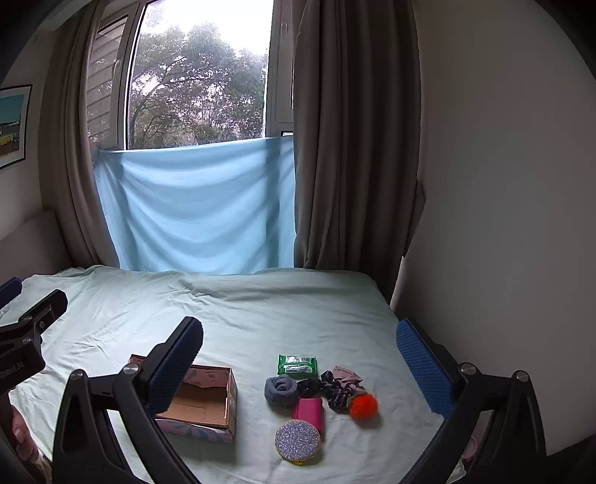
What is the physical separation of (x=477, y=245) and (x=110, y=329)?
1.297 metres

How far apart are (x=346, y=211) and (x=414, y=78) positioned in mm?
678

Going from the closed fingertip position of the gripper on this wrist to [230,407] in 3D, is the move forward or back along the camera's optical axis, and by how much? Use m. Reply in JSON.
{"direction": "forward", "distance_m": 0.268}

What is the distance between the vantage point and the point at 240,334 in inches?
27.42

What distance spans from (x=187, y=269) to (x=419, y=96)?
1420mm

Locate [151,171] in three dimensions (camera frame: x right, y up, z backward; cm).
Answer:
(-74.7, 41.5, -94.3)

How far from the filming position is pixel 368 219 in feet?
3.285

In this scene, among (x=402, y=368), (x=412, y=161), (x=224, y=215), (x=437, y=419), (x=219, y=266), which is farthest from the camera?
(x=219, y=266)

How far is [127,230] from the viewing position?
1069 mm

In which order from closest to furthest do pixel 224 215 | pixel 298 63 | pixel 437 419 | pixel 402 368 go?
1. pixel 437 419
2. pixel 402 368
3. pixel 298 63
4. pixel 224 215

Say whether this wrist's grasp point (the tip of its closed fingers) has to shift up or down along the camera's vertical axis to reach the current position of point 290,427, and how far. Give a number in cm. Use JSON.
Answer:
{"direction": "down", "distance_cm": 33.5}

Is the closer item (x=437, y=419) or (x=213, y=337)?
(x=437, y=419)

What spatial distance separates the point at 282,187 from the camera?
107.5cm

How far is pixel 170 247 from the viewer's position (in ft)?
3.694

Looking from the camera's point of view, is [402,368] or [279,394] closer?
[279,394]

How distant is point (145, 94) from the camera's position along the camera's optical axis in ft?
2.733

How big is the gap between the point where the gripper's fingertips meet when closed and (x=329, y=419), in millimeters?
488

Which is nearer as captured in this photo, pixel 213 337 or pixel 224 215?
pixel 213 337

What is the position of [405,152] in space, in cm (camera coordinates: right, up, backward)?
(44.6, 42.4, -82.1)

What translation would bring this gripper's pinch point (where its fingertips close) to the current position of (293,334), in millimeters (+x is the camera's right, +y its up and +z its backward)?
(-18, -223, -578)

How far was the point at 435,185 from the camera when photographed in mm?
740

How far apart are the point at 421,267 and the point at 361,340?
425 millimetres

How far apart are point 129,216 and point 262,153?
0.827 m

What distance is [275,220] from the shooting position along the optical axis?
1145 millimetres

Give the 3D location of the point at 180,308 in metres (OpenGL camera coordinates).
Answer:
(-0.448, -0.210, -0.777)

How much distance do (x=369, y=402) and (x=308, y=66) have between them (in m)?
1.081

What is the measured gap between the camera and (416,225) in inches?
34.97
